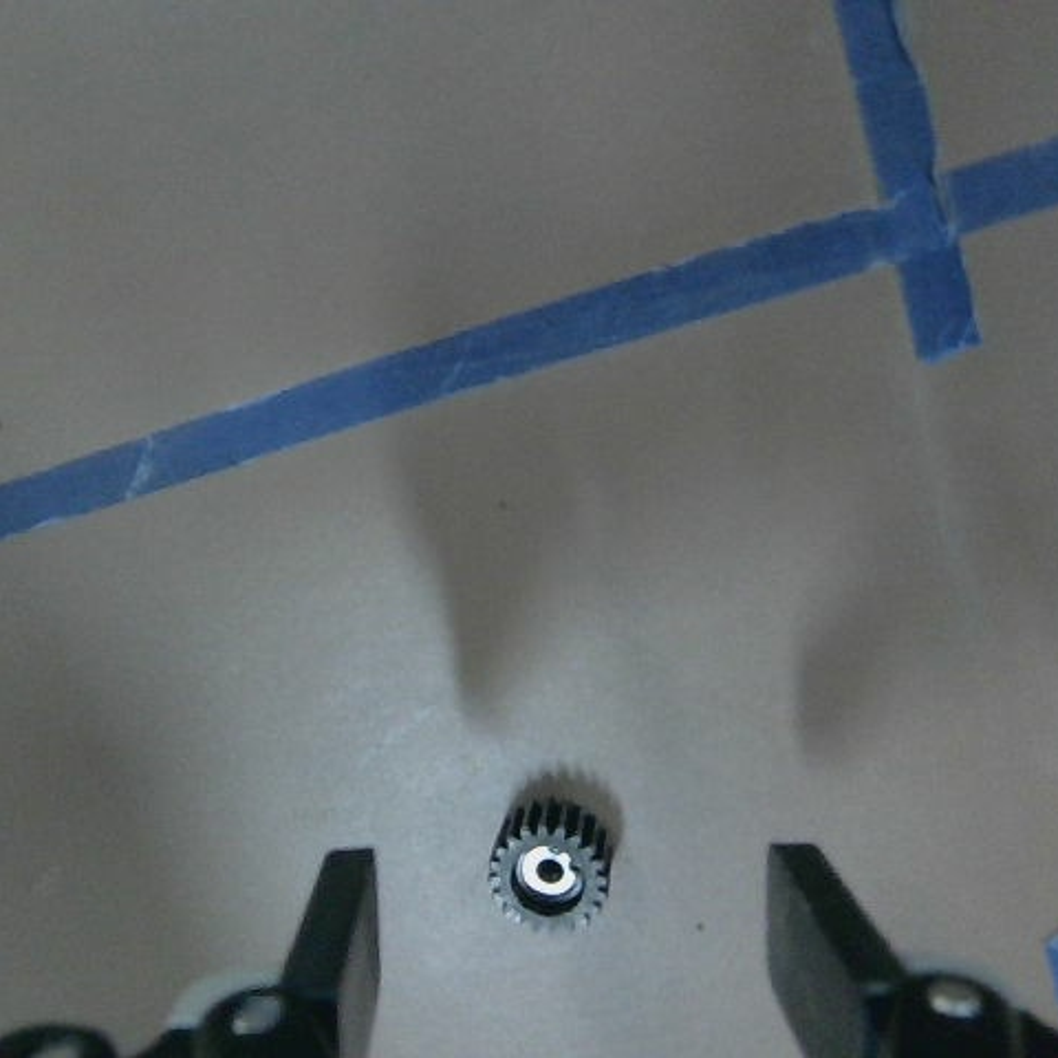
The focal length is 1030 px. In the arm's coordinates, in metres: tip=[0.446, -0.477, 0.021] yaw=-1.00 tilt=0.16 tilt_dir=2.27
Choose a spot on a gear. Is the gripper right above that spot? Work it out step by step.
Gear: at (549, 865)
Where the gripper would land: (581, 831)
Offset right in the picture ≈ -0.006 m
Offset up in the picture ≈ -0.007 m
Picture right, in the arm's axes = (cos(yaw), sin(yaw)) = (cos(-1.00), sin(-1.00)) = (0.540, -0.841)
Picture up, in the arm's axes = (-sin(yaw), cos(yaw)) = (0.841, 0.540)
Move = offset right × picture right + offset up × picture up = -0.006 × (0.540, -0.841) + (-0.007) × (0.841, 0.540) = (-0.009, 0.001) m
Goal = tip + move = (0.446, -0.477) + (-0.009, 0.001) = (0.437, -0.476) m
Length of the move = √((-0.009)² + 0.001²) = 0.009 m
Lined up (within 0.02 m)? 0.009 < 0.02, so yes
